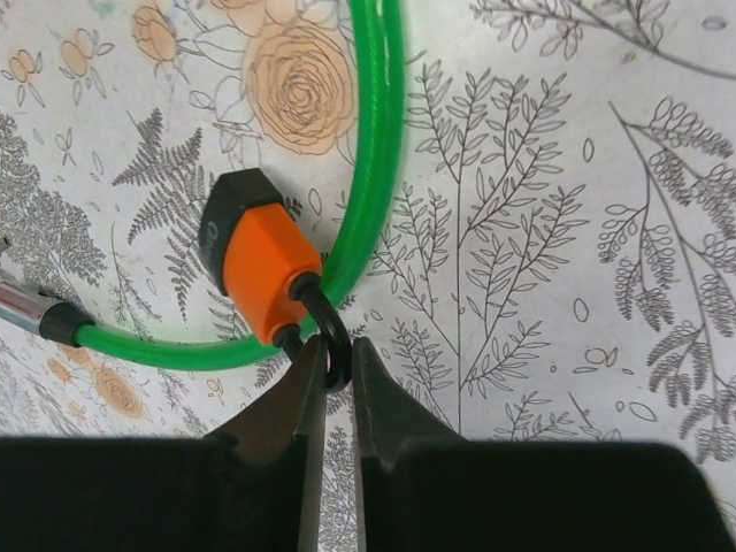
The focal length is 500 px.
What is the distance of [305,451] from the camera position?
79 millimetres

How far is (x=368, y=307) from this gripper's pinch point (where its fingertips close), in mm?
33

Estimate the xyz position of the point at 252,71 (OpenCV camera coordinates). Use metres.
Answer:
(-0.036, -0.064, 0.154)

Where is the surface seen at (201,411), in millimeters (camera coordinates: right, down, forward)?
(-91, 74, 265)

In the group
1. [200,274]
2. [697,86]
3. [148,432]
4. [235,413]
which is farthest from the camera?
[148,432]

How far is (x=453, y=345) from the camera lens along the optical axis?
172 mm

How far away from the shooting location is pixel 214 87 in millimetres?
163

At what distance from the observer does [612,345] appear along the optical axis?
0.148 metres

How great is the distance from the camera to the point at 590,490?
33mm

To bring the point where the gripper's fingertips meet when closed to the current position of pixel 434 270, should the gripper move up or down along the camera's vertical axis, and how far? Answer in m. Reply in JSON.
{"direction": "up", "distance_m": 0.022}

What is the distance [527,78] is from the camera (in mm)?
124

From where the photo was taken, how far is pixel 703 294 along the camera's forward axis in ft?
0.429

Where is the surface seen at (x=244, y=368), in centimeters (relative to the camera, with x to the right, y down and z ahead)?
(-5.8, 4.4, 23.0)

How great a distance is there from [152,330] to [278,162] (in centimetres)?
13.2

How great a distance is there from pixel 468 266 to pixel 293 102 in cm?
7.4

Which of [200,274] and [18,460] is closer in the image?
[18,460]

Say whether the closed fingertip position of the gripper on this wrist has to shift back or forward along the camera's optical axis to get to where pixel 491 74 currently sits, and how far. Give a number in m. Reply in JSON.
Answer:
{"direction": "back", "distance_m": 0.022}

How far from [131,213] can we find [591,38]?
18.4cm

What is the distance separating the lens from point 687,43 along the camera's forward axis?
0.354 ft

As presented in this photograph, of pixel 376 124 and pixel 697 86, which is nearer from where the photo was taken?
pixel 697 86

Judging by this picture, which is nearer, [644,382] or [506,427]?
[644,382]

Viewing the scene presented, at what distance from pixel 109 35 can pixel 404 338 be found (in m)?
0.150

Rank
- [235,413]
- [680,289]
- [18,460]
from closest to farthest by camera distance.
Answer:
[18,460], [680,289], [235,413]

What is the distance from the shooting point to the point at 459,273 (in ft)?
0.518

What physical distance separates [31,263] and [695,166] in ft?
1.000

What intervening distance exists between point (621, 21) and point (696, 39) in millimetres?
15

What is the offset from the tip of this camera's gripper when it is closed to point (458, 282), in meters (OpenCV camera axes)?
(0.037, -0.018, 0.011)
